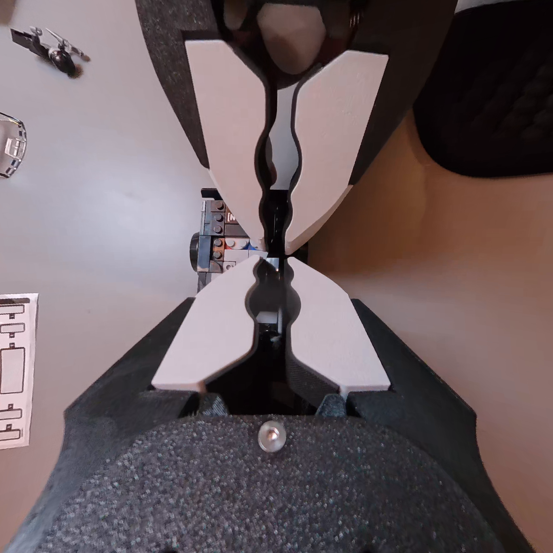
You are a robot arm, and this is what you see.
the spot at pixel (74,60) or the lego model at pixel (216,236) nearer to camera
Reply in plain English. The lego model at pixel (216,236), by the look of it.
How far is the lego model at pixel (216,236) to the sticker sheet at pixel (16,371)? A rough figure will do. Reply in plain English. Somewhere around 7 inches.
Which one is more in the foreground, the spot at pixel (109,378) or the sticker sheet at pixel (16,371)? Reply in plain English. The spot at pixel (109,378) is in front.
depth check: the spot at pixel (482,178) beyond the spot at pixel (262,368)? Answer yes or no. yes
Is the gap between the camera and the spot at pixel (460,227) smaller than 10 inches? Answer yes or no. yes
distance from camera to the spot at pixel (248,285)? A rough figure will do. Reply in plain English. The camera is 4 inches from the spot at pixel (248,285).
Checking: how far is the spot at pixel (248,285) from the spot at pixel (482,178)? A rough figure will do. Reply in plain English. It's about 8 inches.
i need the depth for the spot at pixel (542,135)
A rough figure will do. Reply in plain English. I'd estimate 6 inches.
